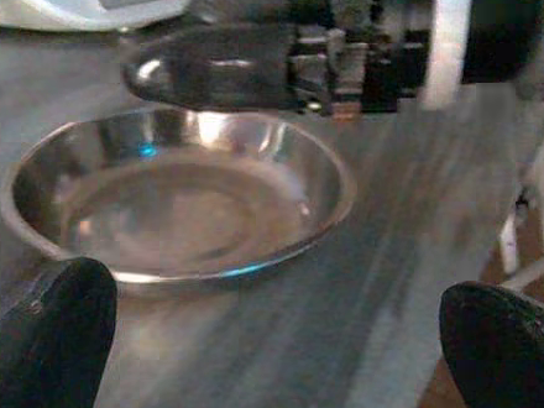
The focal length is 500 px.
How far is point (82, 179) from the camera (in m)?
0.256
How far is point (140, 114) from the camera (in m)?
0.273
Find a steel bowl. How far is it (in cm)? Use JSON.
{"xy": [177, 195], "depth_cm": 26.1}
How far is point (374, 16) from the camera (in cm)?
16.0
